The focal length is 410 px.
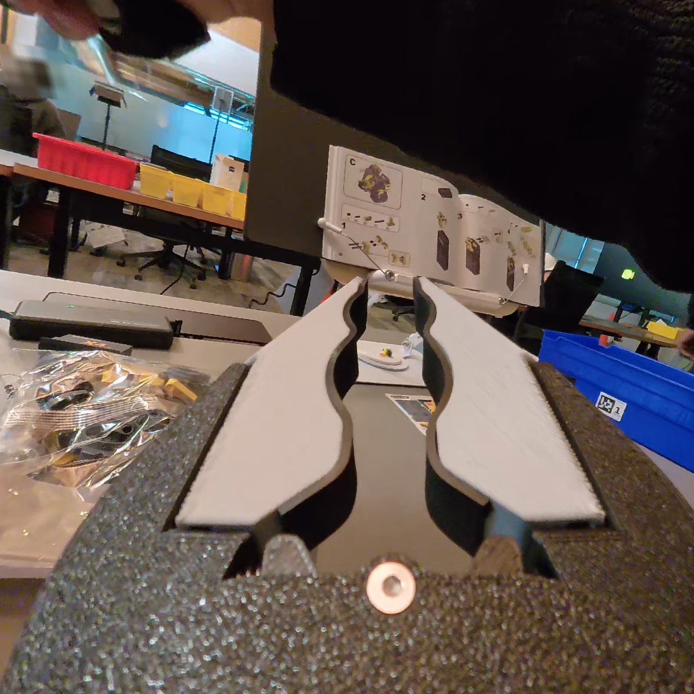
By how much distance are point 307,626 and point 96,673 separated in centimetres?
2.2

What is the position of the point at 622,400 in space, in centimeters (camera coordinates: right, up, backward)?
(41.2, -7.9, -57.7)

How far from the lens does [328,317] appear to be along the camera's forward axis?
111 millimetres

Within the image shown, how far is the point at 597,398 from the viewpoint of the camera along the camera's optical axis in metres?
0.611

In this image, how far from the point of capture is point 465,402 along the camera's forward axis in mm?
83

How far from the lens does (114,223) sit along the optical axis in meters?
1.586

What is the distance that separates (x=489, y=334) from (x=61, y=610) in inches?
3.60

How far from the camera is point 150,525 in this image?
68 mm

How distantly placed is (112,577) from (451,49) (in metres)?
0.181

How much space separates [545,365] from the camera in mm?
91

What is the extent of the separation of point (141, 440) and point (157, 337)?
0.737 ft

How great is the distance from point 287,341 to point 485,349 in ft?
0.159

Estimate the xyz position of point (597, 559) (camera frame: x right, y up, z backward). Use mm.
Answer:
(36, -30, -57)

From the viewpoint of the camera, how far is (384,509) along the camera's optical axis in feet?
0.988

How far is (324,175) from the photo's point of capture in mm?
434

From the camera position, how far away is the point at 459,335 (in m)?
0.102

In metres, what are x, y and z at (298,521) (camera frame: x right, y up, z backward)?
(-0.007, -0.028, -0.069)
